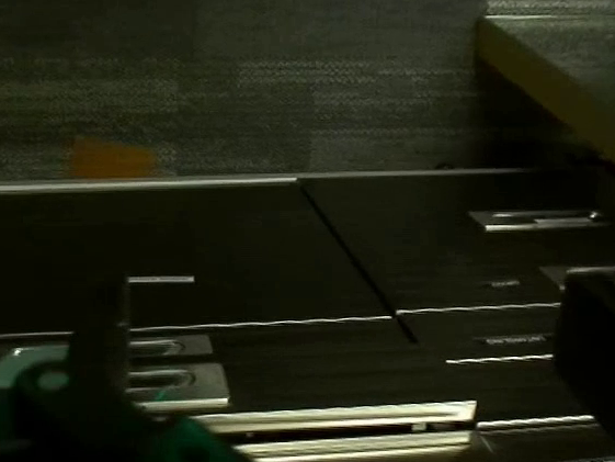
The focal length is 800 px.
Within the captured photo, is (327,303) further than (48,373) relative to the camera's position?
Yes

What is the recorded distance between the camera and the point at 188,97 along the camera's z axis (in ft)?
4.19

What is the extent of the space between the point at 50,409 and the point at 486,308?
0.75 m

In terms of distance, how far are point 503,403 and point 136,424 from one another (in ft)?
2.02

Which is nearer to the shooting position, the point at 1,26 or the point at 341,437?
the point at 341,437

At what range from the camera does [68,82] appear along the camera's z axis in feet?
4.02

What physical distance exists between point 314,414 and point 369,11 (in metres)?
0.82

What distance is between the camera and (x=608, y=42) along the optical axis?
1400 millimetres

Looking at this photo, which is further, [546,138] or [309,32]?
[546,138]

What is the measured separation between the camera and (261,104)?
51.50 inches

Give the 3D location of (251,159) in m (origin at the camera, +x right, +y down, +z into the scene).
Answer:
(-0.094, -0.119, 1.342)

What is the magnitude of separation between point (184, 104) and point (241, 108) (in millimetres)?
94

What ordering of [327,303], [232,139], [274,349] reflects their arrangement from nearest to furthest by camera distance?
1. [274,349]
2. [327,303]
3. [232,139]

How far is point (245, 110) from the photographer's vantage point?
1.30m

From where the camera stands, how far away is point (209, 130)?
4.284 ft

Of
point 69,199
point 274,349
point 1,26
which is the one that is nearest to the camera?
point 274,349

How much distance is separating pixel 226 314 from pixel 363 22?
680 millimetres

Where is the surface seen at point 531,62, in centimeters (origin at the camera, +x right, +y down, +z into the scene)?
(30.5, -23.5, 115.7)

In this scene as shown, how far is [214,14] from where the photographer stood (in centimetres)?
123.5

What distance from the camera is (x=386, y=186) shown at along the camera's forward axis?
1.17 metres

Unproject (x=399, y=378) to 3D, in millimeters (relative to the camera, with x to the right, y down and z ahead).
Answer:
(74, 122, 695)

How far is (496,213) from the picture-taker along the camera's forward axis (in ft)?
3.57

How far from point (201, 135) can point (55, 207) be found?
36.0 centimetres
